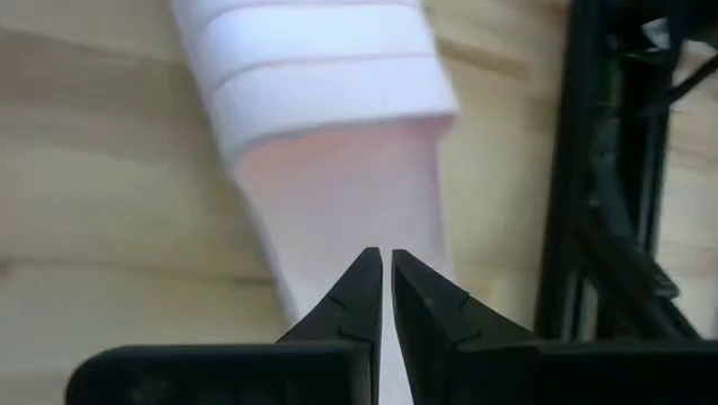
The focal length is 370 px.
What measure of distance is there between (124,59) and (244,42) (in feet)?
0.173

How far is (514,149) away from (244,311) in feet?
0.578

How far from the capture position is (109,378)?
0.113ft

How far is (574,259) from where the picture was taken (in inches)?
8.59

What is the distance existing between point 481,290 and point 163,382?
20.8cm

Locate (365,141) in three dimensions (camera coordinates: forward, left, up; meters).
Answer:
(0.186, -0.003, 0.031)

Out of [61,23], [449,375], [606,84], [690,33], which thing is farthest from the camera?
[606,84]

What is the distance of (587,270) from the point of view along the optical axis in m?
0.208

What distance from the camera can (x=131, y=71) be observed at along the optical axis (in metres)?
0.155

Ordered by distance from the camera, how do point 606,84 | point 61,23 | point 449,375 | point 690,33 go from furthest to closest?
point 606,84, point 690,33, point 61,23, point 449,375

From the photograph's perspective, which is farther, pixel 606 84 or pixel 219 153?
pixel 606 84

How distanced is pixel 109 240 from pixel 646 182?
0.307 m

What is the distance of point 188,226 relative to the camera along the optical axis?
164 millimetres

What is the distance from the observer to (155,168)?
0.159m

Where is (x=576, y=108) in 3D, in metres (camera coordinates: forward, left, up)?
(0.222, -0.132, 0.057)

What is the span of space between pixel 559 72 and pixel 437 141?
0.100 m

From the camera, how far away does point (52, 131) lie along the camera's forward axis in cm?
14.7

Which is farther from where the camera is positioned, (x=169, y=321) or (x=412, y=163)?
(x=412, y=163)

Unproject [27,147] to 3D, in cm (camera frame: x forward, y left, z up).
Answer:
(14.4, 13.0, 2.2)

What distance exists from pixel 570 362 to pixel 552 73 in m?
0.240

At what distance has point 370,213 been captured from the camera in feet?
0.626

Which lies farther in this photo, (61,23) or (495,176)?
(495,176)

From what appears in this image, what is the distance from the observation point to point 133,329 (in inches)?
6.27
